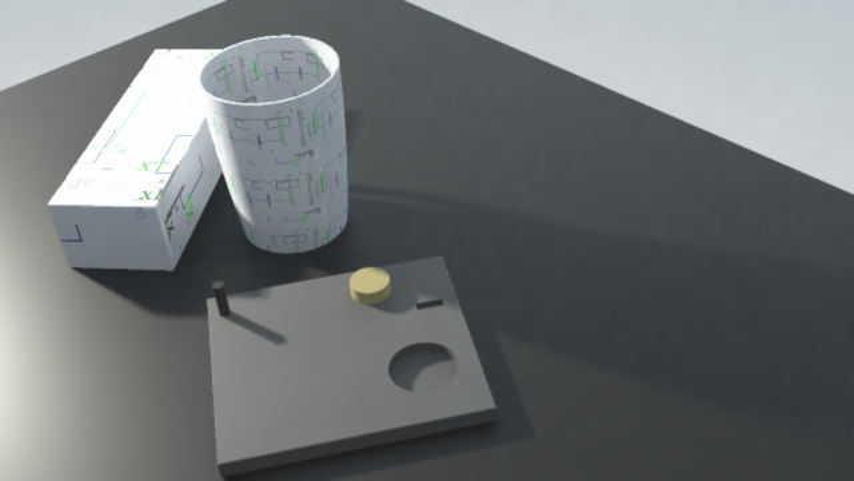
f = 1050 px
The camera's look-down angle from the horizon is 38°.
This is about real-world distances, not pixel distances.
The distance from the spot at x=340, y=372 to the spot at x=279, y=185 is 146 millimeters.
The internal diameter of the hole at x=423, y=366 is 43 millimeters.
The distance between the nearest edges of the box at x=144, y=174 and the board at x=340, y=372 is 56 millimeters.
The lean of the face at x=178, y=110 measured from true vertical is 90°.
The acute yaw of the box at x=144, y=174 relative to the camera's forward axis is 11°.
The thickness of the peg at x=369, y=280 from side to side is 27 millimeters.
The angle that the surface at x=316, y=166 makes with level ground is 86°.
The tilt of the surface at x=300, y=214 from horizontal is 84°.
